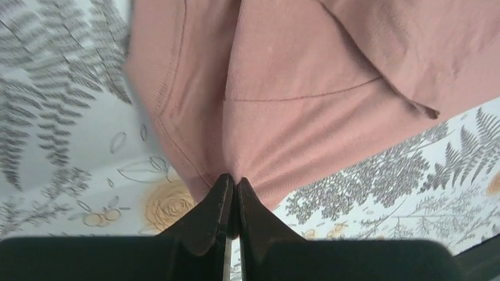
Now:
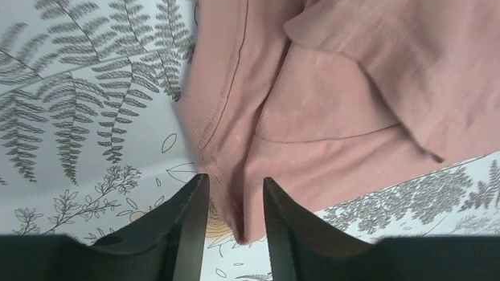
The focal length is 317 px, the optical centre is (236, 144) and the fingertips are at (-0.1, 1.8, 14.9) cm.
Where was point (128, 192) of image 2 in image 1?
[78, 195]
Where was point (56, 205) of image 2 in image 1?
[0, 213]
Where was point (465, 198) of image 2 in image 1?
[424, 180]
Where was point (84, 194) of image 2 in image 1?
[31, 200]
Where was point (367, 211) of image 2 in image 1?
[329, 199]
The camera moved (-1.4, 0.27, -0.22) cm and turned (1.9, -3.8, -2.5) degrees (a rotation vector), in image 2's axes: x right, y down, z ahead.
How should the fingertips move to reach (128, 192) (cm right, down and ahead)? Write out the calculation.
Match in image 1: (78, 195)
Lens distortion: small
With the camera's turn undone = (78, 195) rotated by (-1.9, 3.8, 2.5) degrees = (100, 198)
Disparity in x = 100 − 128 = -28 px
Pixels from centre = 100 − 236 = -136 px
Depth = (focal length × move right − pixels from centre × move ahead) / disparity = (317 × (-1.4) − (-136) × (-0.22)) / (-28) = (-443.8 − 29.92) / (-28) = -473.72 / (-28) = 16.9 cm
Right of the camera = (x − centre x) × depth / focal length = (128 − 236) × 16.9 / 317 = -5.8 cm
Down from the camera = (y − centre y) × depth / focal length = (192 − 144) × 16.9 / 317 = 2.6 cm
Offset = (right, down, depth) − fingertips = (-5.8, 2.6, 16.9) − (-0.1, 1.8, 14.9) = (-5.7, 0.8, 2.0) cm
Would the fingertips close on that exact spot? no
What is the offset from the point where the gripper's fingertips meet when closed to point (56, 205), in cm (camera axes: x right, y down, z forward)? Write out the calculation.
Match in image 1: (0, 213)
Lens distortion: small
With the camera's turn undone = (0, 213) rotated by (-1.9, 3.8, 2.5) degrees = (27, 211)
Disparity in x = 27 − 56 = -29 px
Pixels from centre = 27 − 236 = -209 px
Depth = (focal length × move right − pixels from centre × move ahead) / disparity = (317 × (-1.4) − (-209) × (-0.22)) / (-29) = (-443.8 − 45.98) / (-29) = -489.78 / (-29) = 16.9 cm
Right of the camera = (x − centre x) × depth / focal length = (56 − 236) × 16.9 / 317 = -9.6 cm
Down from the camera = (y − centre y) × depth / focal length = (205 − 144) × 16.9 / 317 = 3.3 cm
Offset = (right, down, depth) − fingertips = (-9.6, 3.3, 16.9) − (-0.1, 1.8, 14.9) = (-9.5, 1.5, 2.0) cm
Would the fingertips close on that exact spot? no
